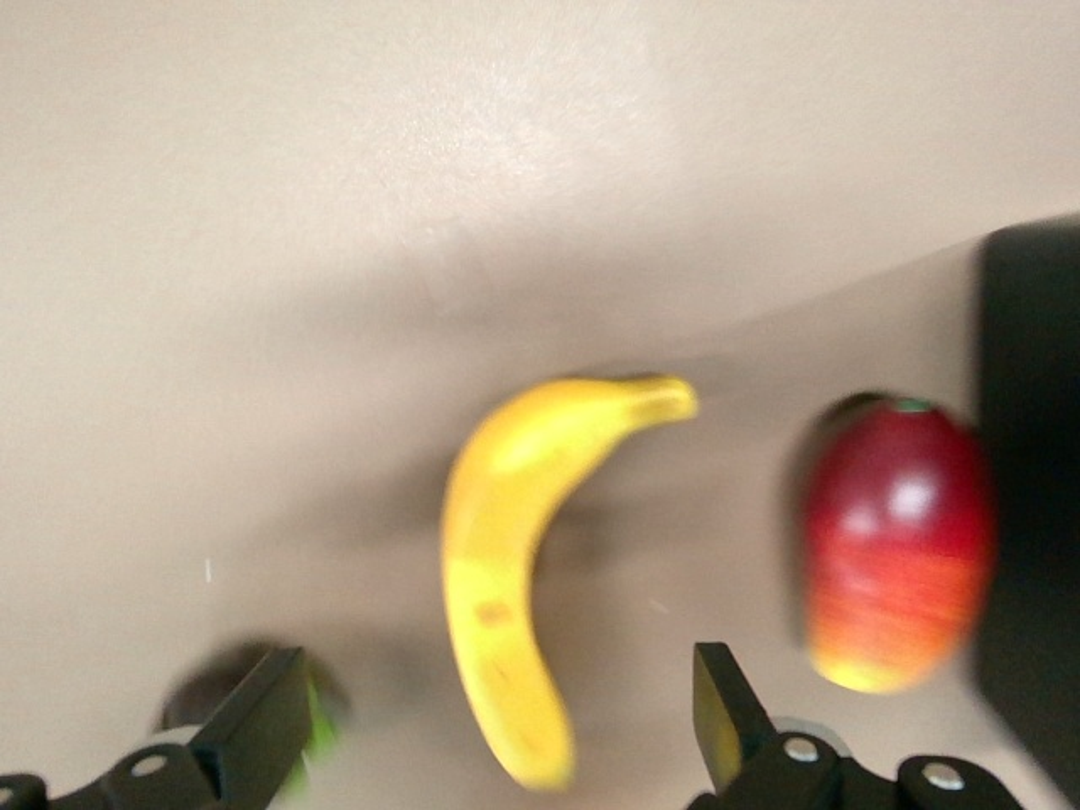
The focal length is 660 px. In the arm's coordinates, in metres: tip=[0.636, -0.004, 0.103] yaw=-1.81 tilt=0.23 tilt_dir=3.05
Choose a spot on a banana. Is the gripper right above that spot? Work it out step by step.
Banana: pixel (508, 576)
Going straight down, the gripper lands at: (508, 522)
Error right in the image: about -0.001 m
Error up in the image: about -0.023 m
Image right, in the arm's axes = (cos(yaw), sin(yaw)) = (cos(-1.81), sin(-1.81)) = (-0.237, -0.972)
Image up, in the arm's axes = (-sin(yaw), cos(yaw)) = (0.972, -0.237)
Move = error right * image right + error up * image up = -0.001 * (-0.237, -0.972) + (-0.023) * (0.972, -0.237) = (-0.022, 0.006) m
New position = tip + move = (0.636, -0.004) + (-0.022, 0.006) = (0.614, 0.002) m
Distance to move = sqrt((-0.022)^2 + 0.006^2) = 0.023 m
Lined up (within 0.02 m)? 0.023 >= 0.02, so no
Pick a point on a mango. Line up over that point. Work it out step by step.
Mango: pixel (895, 544)
Going straight down, the gripper lands at: (508, 522)
Error right in the image: about 0.133 m
Error up in the image: about -0.006 m
Image right, in the arm's axes = (cos(yaw), sin(yaw)) = (cos(-1.81), sin(-1.81)) = (-0.237, -0.972)
Image up, in the arm's axes = (-sin(yaw), cos(yaw)) = (0.972, -0.237)
Move = error right * image right + error up * image up = 0.133 * (-0.237, -0.972) + (-0.006) * (0.972, -0.237) = (-0.037, -0.128) m
New position = tip + move = (0.636, -0.004) + (-0.037, -0.128) = (0.599, -0.132) m
Distance to move = sqrt((-0.037)^2 + (-0.128)^2) = 0.133 m
Lined up before moving (within 0.02 m)? 0.133 >= 0.02, so no
